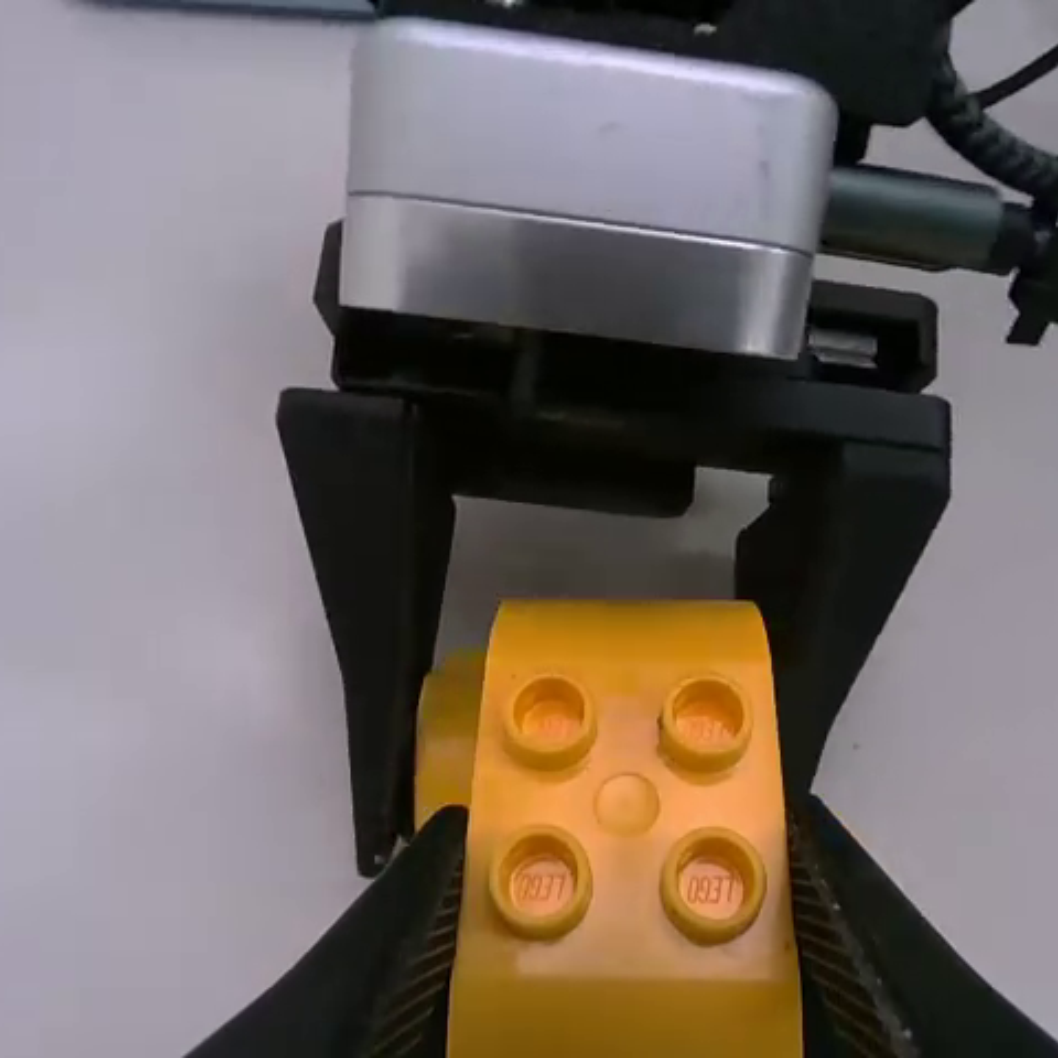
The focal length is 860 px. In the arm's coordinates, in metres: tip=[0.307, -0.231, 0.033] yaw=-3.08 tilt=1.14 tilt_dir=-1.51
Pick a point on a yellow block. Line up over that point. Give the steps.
Yellow block: at (627, 970)
Going straight down, the gripper lands at: (627, 849)
Error right in the picture ~ 0.000 m
Error up in the picture ~ -0.015 m
Picture right, in the arm's axes = (cos(yaw), sin(yaw)) = (cos(-3.08), sin(-3.08)) = (-0.998, -0.062)
Picture up, in the arm's axes = (-sin(yaw), cos(yaw)) = (0.062, -0.998)
Move = error right * picture right + error up * picture up = 0.000 * (-0.998, -0.062) + (-0.015) * (0.062, -0.998) = (-0.001, 0.015) m
Target = tip + move = (0.307, -0.231) + (-0.001, 0.015) = (0.306, -0.216) m
Length of the move = sqrt((-0.001)**2 + 0.015**2) = 0.015 m
Lined up already (within 0.02 m)? 0.015 < 0.02, so yes
